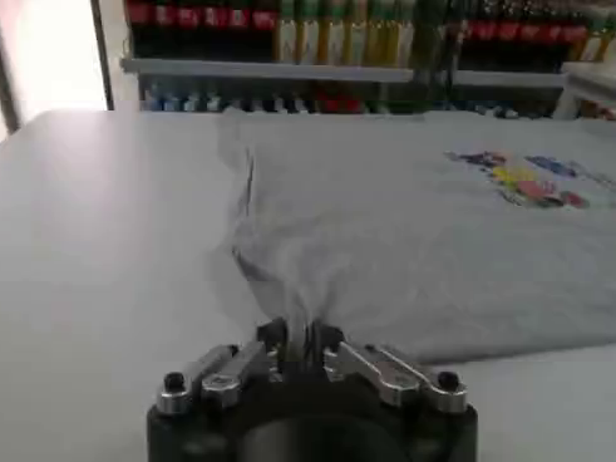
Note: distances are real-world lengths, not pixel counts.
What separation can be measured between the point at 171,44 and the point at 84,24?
0.800 metres

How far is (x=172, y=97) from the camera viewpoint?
1240 mm

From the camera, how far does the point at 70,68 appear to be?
172.8 cm

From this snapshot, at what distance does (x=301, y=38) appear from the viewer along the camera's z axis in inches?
48.14

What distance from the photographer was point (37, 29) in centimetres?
162.7

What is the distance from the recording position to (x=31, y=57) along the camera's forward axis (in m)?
1.676

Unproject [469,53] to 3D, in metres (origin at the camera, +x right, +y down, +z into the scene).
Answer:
(0.494, -0.547, 1.321)

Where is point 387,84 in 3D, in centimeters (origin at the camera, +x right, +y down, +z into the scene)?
(25.0, -47.0, 136.1)

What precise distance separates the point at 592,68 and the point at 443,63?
41.6cm

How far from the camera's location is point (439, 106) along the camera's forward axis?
4.146ft

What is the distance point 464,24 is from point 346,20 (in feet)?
1.079

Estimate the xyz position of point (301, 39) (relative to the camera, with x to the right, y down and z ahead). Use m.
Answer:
(-0.021, -0.562, 1.223)

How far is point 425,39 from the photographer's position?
1256 millimetres

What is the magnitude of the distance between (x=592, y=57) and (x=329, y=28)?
81.0cm

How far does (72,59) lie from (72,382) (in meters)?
1.944

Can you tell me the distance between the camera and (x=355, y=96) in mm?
1337

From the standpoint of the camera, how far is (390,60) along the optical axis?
1315 mm
